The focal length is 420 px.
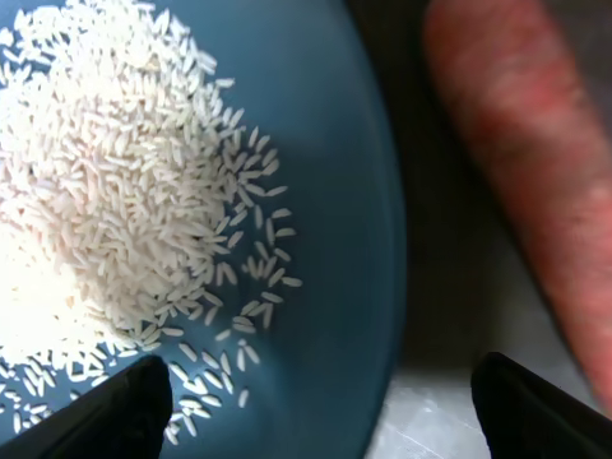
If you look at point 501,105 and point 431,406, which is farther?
point 431,406

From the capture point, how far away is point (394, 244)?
4.36 inches

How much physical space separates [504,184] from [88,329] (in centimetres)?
12.6

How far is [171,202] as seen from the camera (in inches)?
4.73

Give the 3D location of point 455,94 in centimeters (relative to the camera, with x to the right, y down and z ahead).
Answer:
(3.5, -3.1, 9.6)

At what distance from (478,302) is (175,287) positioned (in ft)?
0.289

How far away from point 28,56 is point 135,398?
0.112m

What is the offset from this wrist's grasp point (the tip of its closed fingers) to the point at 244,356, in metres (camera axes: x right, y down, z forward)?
(-0.020, 0.003, 0.026)

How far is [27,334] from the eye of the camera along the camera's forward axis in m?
0.134

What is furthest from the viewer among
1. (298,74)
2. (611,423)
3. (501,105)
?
(298,74)

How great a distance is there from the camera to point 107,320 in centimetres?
12.8

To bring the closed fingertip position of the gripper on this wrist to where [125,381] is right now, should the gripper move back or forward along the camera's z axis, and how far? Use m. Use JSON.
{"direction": "back", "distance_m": 0.017}

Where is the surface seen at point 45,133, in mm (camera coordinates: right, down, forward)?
(-77, -28, 124)

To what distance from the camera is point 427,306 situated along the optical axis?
0.118 metres

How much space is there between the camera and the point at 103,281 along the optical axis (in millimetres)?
124

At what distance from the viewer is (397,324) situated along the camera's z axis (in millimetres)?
119

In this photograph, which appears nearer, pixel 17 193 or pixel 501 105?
pixel 501 105

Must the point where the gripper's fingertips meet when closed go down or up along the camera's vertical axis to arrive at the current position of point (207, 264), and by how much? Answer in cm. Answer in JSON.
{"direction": "up", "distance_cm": 2.4}

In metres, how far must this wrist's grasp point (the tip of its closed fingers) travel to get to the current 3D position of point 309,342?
0.021

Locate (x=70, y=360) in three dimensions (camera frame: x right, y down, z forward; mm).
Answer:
(-75, 42, 134)

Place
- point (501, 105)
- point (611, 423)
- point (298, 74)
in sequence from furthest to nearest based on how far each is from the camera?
point (298, 74) → point (501, 105) → point (611, 423)

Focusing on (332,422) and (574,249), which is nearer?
(574,249)

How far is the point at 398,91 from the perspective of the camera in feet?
0.382

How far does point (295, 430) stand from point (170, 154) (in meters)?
0.086

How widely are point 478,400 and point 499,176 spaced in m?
0.053

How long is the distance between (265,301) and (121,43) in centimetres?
8.6

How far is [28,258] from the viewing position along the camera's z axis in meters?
0.125
